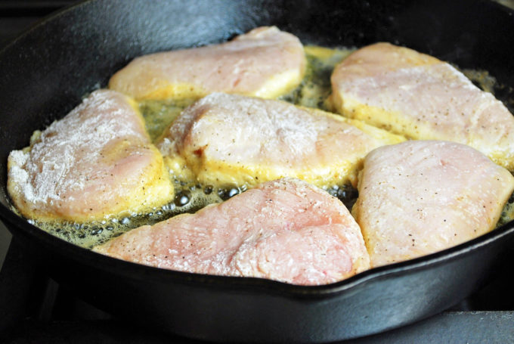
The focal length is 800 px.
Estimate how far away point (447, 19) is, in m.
0.55
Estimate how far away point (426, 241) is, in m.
0.41
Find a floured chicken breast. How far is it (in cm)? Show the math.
Location: (256, 238)
Endpoints: (93, 249), (360, 233)
Size in the image = √((360 − 93)² + (249 − 233)²) = 267 px
Actual size ≈ 13.5 cm
Distance = focal length × actual size / size in the image = 800 × 13.5 / 267 = 40.4 cm
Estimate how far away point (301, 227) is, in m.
0.41
